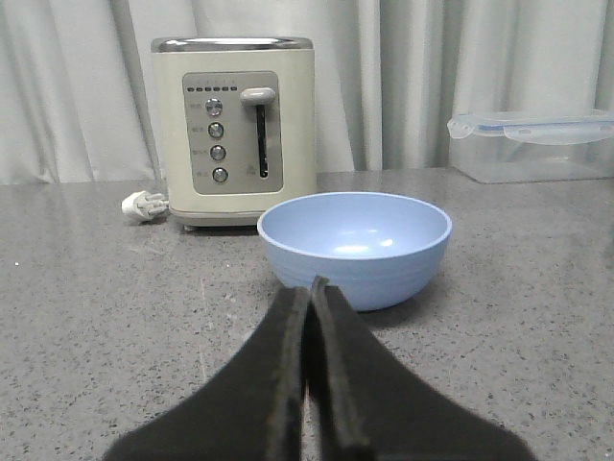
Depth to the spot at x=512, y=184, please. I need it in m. 0.599 metres.
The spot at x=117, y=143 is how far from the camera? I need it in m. 0.671 metres.
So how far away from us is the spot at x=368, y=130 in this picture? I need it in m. 0.692 metres.
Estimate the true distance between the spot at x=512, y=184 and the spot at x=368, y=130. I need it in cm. 21.2 centimetres.
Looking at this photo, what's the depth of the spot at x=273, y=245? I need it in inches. 11.4 inches.
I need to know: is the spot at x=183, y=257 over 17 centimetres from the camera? Yes.
